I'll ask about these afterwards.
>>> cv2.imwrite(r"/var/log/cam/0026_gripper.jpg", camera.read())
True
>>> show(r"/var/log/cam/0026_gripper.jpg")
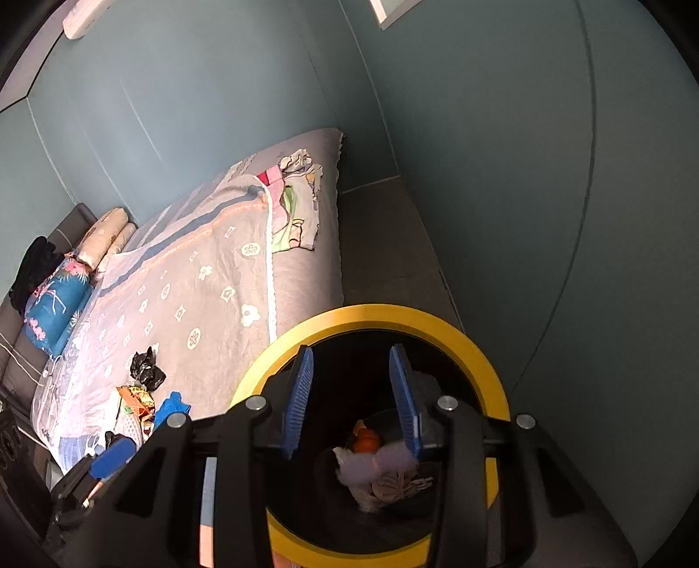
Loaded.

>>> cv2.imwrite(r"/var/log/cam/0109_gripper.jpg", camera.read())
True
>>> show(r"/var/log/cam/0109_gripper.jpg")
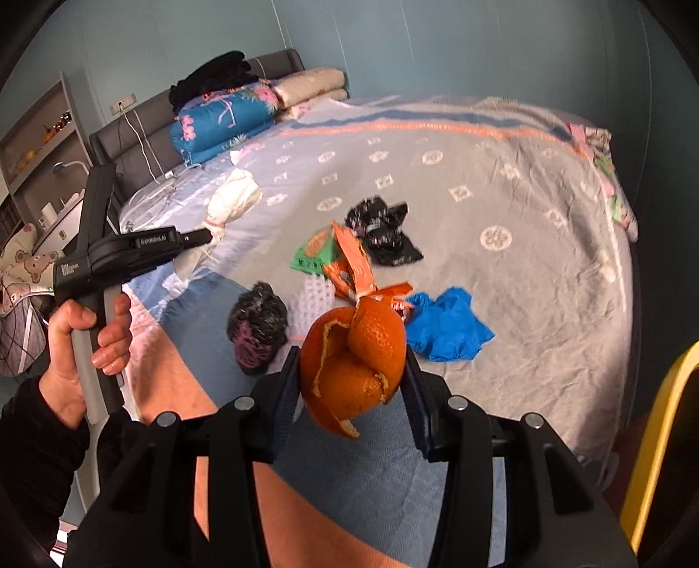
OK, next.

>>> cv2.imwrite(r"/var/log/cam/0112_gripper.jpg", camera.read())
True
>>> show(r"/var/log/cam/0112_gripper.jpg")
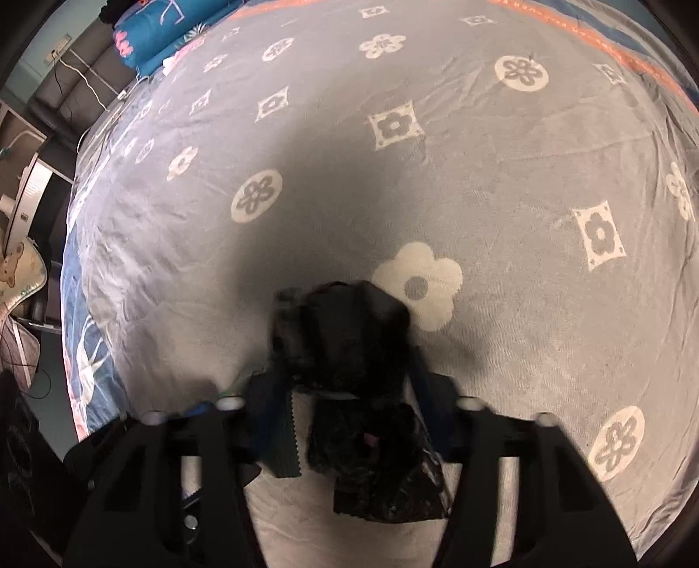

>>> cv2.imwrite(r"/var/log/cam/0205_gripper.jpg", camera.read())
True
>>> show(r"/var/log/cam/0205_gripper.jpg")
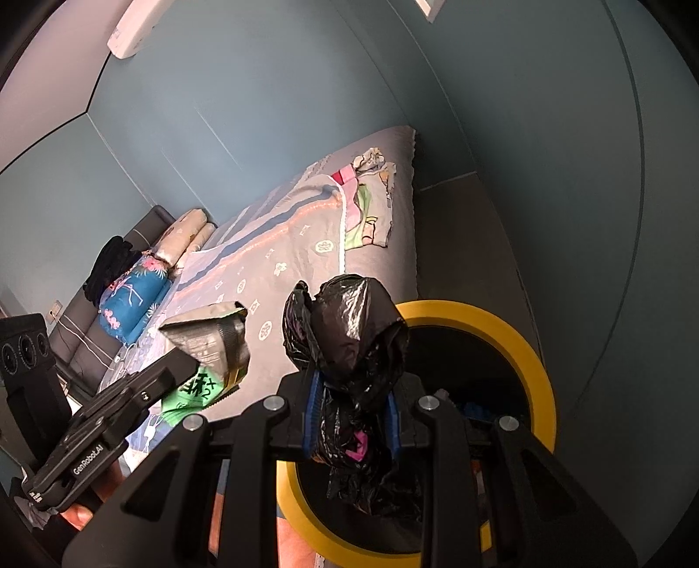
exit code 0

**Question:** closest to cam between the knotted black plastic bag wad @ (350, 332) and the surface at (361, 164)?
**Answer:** knotted black plastic bag wad @ (350, 332)

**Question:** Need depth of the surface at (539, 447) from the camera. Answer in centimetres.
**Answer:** 5.3

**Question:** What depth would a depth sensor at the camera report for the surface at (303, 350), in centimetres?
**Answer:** 10.8

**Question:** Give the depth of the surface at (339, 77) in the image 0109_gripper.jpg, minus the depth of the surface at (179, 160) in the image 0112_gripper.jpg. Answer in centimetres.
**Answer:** 134.8

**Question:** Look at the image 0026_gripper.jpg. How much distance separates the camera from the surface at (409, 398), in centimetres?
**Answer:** 8.3

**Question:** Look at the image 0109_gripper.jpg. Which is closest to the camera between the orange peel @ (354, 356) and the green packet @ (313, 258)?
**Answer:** orange peel

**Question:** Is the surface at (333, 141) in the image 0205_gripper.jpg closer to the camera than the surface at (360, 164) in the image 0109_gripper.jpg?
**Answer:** No

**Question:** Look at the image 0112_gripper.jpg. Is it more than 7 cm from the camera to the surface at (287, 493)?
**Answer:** Yes

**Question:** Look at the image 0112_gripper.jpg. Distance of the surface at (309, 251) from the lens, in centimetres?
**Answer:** 15.5

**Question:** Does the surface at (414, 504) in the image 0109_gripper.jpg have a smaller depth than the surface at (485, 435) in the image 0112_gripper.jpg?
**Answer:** No

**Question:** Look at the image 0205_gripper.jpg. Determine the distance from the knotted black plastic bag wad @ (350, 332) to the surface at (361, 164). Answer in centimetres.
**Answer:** 88.4

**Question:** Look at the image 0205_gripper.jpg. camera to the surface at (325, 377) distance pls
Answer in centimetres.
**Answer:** 9.9

